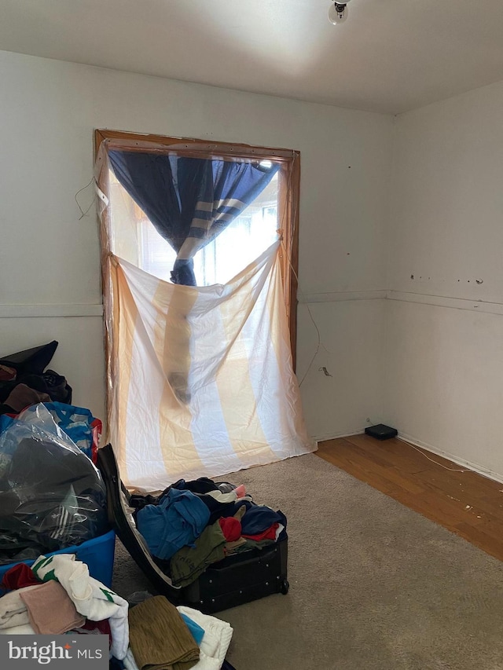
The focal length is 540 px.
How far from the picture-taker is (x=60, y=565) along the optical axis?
157cm

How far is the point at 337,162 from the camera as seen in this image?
354 cm

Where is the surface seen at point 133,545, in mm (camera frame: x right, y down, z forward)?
(-415, 739, 1887)

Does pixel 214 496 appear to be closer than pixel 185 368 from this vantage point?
Yes

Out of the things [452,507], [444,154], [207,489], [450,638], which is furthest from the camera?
[444,154]

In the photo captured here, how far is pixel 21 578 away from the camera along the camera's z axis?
158cm

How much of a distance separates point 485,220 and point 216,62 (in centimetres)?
174

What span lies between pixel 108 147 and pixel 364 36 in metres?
1.40

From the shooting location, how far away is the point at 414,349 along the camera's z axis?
369 centimetres

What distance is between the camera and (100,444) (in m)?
3.01

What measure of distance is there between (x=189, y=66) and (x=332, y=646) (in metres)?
2.66

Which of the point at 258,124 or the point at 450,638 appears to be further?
the point at 258,124

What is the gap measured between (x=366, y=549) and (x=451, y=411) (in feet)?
4.40

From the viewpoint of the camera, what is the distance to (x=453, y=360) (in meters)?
3.40

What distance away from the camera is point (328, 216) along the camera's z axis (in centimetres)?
356

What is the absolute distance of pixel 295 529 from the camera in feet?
8.55

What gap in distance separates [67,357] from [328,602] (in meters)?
1.78

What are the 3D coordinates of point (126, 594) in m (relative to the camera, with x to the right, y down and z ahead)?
(-0.50, 1.03, 2.14)

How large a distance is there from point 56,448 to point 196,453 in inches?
52.2

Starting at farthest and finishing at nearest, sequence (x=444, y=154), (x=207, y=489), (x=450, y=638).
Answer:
(x=444, y=154)
(x=207, y=489)
(x=450, y=638)

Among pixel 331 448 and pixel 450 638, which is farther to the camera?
pixel 331 448

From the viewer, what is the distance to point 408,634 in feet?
6.33

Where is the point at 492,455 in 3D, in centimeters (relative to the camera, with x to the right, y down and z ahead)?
(143, 72, 319)
